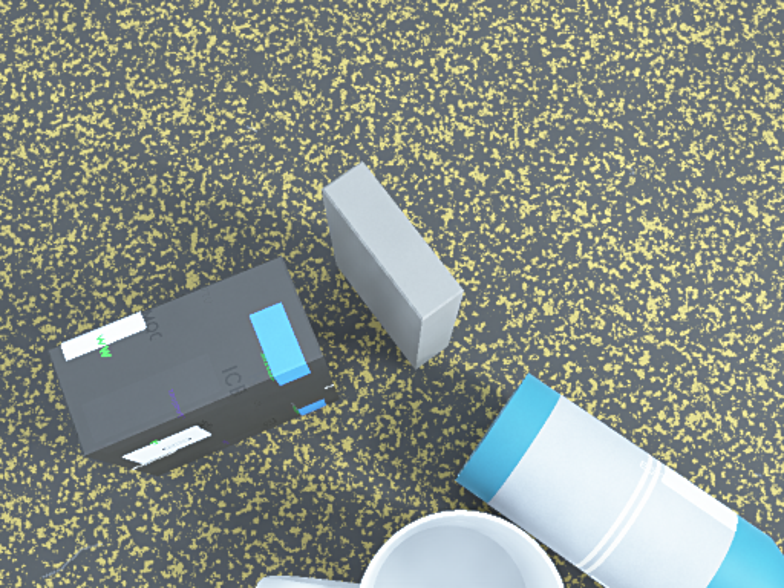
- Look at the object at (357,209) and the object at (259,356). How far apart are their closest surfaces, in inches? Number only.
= 1.0
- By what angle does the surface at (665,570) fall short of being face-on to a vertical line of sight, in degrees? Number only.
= 25
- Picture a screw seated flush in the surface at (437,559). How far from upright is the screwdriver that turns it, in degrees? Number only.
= 0
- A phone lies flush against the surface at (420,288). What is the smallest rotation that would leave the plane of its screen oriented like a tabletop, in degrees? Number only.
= 0
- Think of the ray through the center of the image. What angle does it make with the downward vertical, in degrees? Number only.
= 14
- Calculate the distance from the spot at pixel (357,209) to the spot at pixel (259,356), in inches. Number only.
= 2.4
